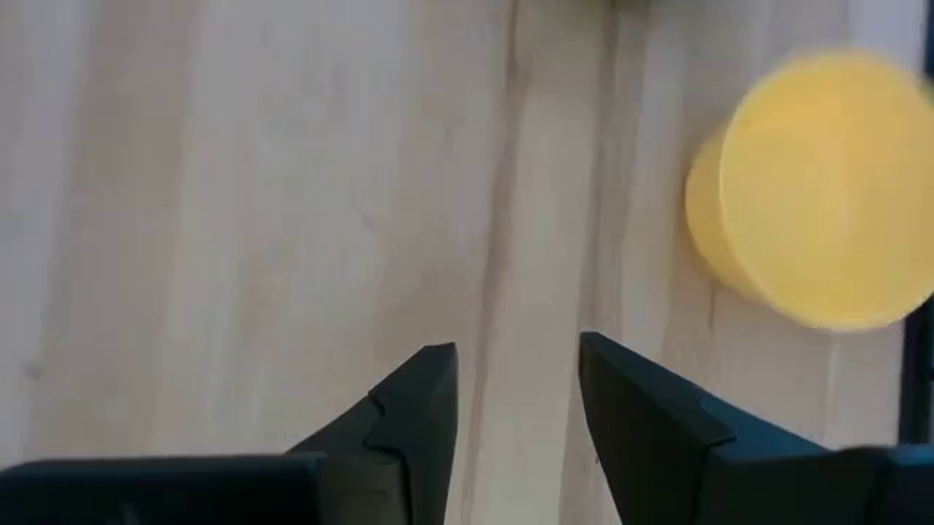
Q1. Need the left-right offset of the yellow bowl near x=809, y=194 wrt the fingertips. In inches, please. Round it.
A1. Close to 6 in to the right.

